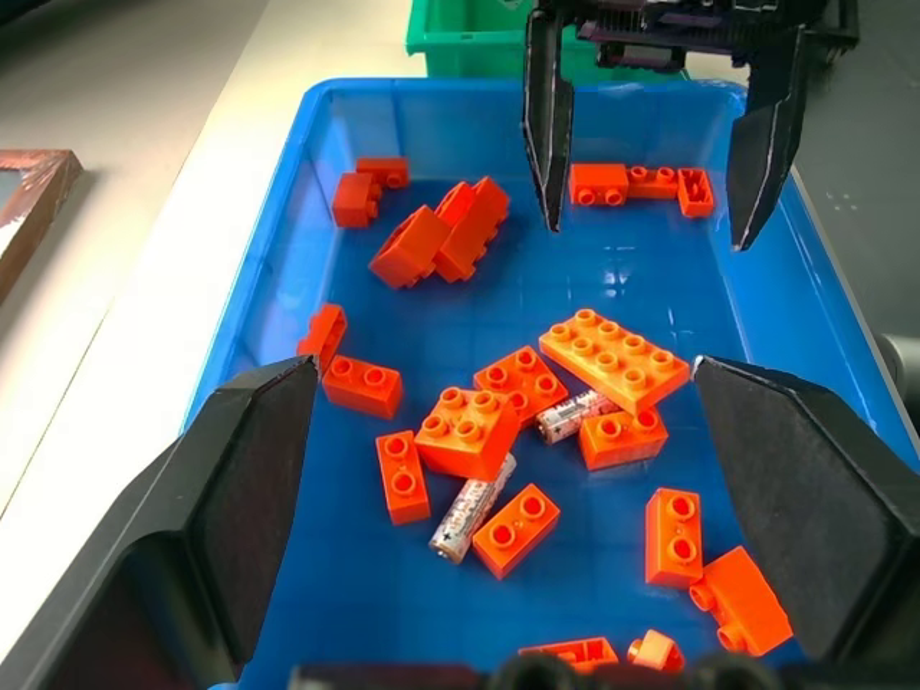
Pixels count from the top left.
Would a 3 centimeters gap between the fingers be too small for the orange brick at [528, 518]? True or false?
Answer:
False.
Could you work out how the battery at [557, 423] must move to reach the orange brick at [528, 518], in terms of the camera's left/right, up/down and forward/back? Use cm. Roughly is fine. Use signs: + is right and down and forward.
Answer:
-1, 3, -3
